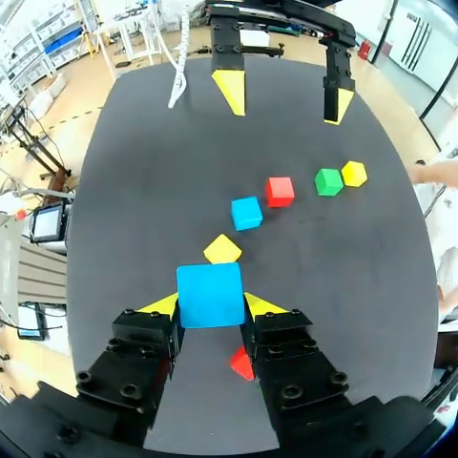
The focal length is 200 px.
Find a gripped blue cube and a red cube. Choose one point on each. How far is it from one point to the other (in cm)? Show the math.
Gripped blue cube: pixel (210, 288), depth ≈ 8.9 cm
Red cube: pixel (278, 190), depth ≈ 24.5 cm
Difference in the image plane ≈ 10.5 cm
Depth difference = 24.5 − 8.9 = 15.6 cm
Total distance = √(difference in the image plane² + depth difference²) = √(10.5² + 15.6²) = 18.8 cm
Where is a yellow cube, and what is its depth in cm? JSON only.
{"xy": [354, 174], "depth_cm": 25.6}
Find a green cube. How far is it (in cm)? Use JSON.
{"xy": [329, 183], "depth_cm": 25.0}
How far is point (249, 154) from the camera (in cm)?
29.9
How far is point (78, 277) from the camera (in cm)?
23.3
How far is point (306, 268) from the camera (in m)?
0.239
